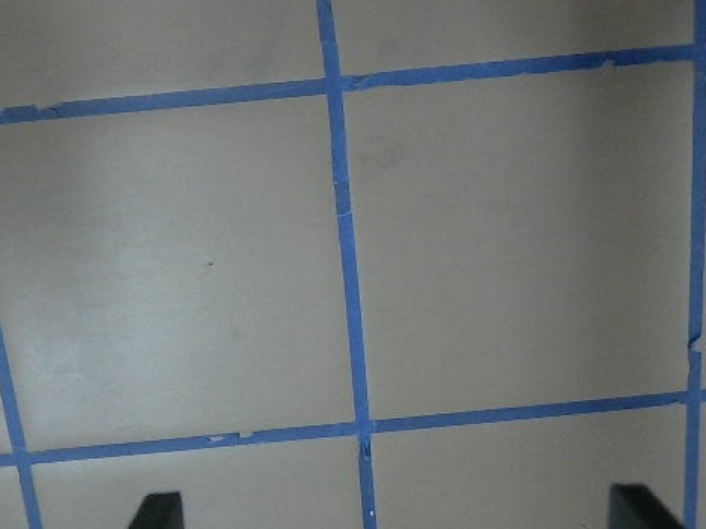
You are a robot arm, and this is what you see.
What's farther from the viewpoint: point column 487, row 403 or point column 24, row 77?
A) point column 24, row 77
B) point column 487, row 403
B
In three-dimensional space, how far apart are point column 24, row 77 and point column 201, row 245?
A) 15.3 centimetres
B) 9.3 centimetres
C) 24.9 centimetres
A
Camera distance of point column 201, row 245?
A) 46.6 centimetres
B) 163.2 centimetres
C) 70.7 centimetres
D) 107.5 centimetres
A
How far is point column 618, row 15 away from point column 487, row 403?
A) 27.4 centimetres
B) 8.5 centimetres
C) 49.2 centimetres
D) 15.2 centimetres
A
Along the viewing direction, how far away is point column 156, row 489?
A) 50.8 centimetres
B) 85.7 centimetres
A
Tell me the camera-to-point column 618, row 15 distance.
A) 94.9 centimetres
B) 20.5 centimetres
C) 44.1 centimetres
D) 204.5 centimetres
C
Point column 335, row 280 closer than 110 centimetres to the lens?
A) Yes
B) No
A
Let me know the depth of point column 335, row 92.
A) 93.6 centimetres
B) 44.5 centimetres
B
